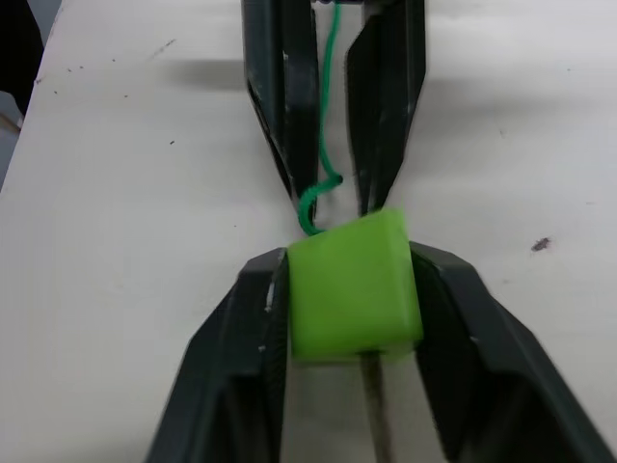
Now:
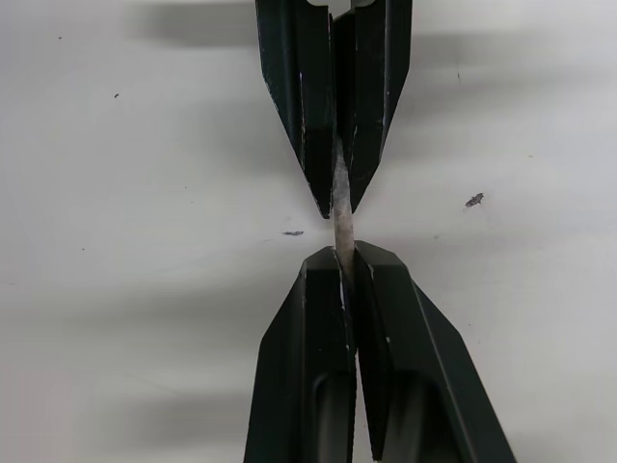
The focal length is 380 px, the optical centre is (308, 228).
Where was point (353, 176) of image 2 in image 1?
moved
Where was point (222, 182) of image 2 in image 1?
[260, 234]
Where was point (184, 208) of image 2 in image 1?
[219, 261]
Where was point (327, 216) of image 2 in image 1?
moved
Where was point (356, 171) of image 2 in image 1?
moved
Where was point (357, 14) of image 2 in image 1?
moved
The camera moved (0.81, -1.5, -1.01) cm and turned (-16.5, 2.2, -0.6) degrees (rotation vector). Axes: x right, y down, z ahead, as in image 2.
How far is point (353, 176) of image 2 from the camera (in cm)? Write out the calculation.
Same point in image 1: it moved, so can't triangulate
Depth ~ 9.4 cm
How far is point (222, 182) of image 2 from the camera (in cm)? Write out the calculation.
Same point in image 1: (260, 234)
Lens distortion: small
With the camera's turn undone = (260, 234) rotated by (16.5, -2.2, 0.6) degrees = (243, 121)
Disparity in y = 121 - 182 = -61 px
Pixels from centre = 121 - 228 = -107 px
Depth = (focal length * move down - pixels from centre * move ahead) / disparity = (380 * (-1.5) - (-107) * (-1.01)) / (-61) = (-570 - 108.07) / (-61) = -678.07 / (-61) = 11.1 cm
